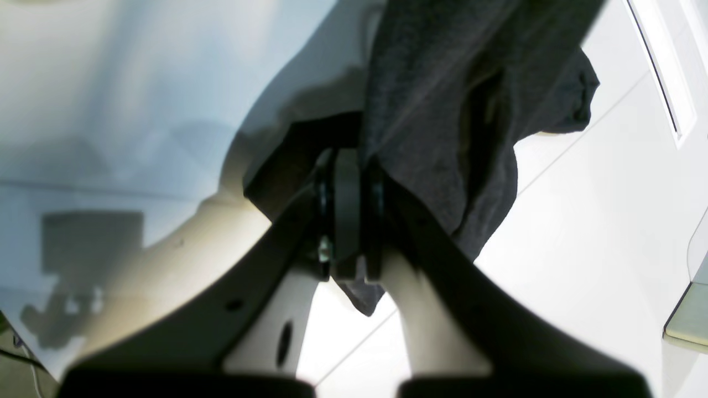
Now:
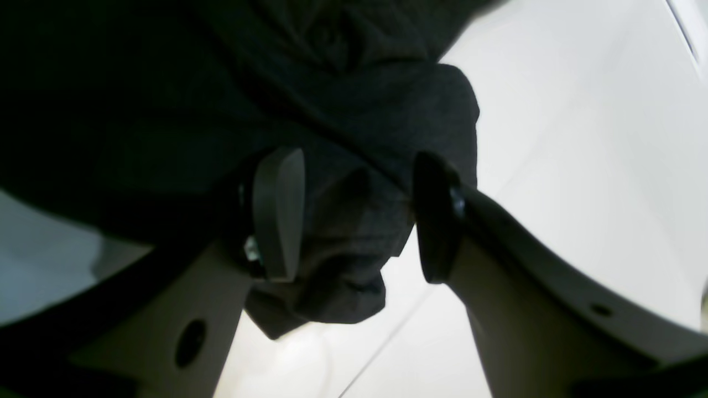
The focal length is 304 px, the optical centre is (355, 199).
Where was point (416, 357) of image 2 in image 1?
hidden
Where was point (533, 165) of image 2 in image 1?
[539, 184]
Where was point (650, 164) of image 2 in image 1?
[624, 205]
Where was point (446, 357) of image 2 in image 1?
hidden
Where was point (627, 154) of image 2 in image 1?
[608, 193]
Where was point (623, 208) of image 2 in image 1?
[601, 235]
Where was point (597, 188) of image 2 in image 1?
[584, 214]
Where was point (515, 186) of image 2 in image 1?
[524, 197]
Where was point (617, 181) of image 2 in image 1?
[598, 212]
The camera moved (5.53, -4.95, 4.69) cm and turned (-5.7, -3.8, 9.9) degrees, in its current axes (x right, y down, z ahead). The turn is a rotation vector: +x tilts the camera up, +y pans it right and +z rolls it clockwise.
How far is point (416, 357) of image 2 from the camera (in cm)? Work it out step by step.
Match in image 1: hidden, so can't triangulate
Depth by eye ~ 21.7 cm
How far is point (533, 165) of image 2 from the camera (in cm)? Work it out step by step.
Match in image 1: (539, 184)
Lens distortion: small
With the camera's turn undone = (539, 184) rotated by (5.7, 3.8, -9.9) degrees = (562, 117)
Shift in y = 117 - 165 = -48 px
Pixels from centre = 117 - 199 = -82 px
Depth = (focal length * move down - pixels from centre * move ahead) / shift = (304 * (-4.95) - (-82) * 4.69) / (-48) = (-1504.8 - (-384.58)) / (-48) = -1120.22 / (-48) = 23.3 cm
